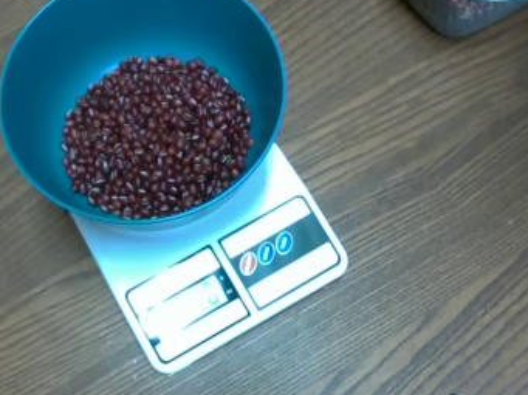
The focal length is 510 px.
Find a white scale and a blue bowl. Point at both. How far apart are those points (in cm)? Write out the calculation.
White scale: pixel (206, 274), depth ~ 34.2 cm
Blue bowl: pixel (116, 19), depth ~ 33.4 cm
Difference in the image plane ~ 18.1 cm
Depth difference = 34.2 - 33.4 = 0.8 cm
Straight-line distance = sqrt(difference in the image plane**2 + depth difference**2) = sqrt(18.1**2 + 0.8**2) = 18.1 cm
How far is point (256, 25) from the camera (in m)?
0.299
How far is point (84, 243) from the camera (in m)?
0.372
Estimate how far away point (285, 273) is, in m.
0.343
